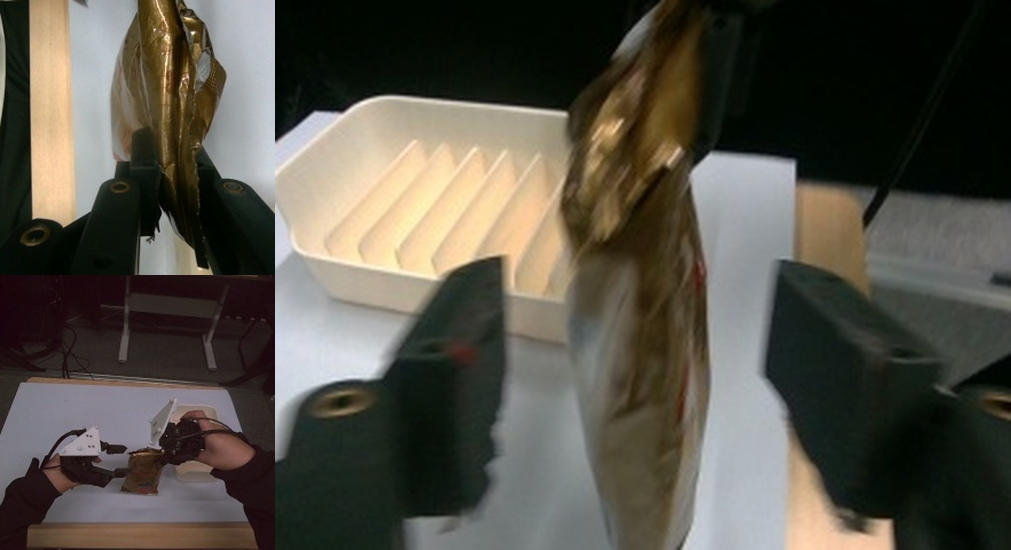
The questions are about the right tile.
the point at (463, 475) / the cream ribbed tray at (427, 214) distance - 30.3 centimeters
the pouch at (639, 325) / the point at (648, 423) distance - 2.5 centimeters
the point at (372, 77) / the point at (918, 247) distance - 131.4 centimeters
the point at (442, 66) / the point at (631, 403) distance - 108.0 centimeters
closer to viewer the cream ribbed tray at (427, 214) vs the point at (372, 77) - the cream ribbed tray at (427, 214)
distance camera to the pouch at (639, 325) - 11.2 centimeters
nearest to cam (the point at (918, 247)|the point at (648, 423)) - the point at (648, 423)
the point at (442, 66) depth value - 103.7 centimeters
